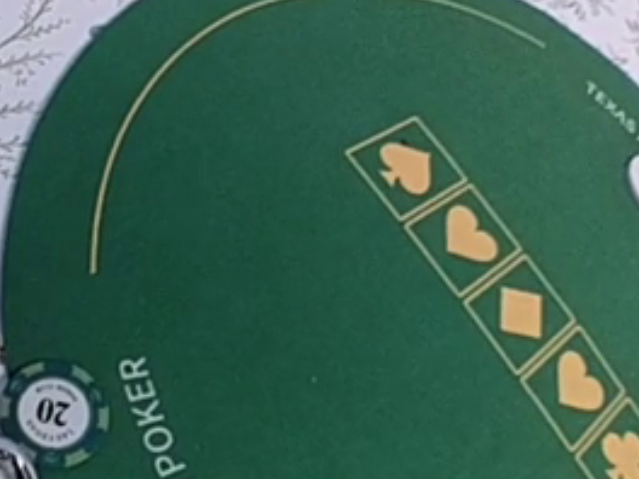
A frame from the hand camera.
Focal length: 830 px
[request] quick check: the point at (15, 136) or the point at (574, 172) closer to cam? Return JSON.
[reply] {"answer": "point at (15, 136)"}
[request] Which one is more distant from the lens: the point at (628, 95) or the point at (579, 434)? Return JSON.
[reply] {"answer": "point at (628, 95)"}
[request] How far off is the point at (255, 468) from the point at (579, 434)? Give it in m. Return JSON.
[reply] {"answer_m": 0.166}
[request] I want to know how far the point at (255, 468) is from the camera. Give it in m. Return JSON.
[reply] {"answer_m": 0.302}
[request] Is the separation between the point at (540, 187) and the camera under 0.2 meters? Return JSON.
[reply] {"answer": false}
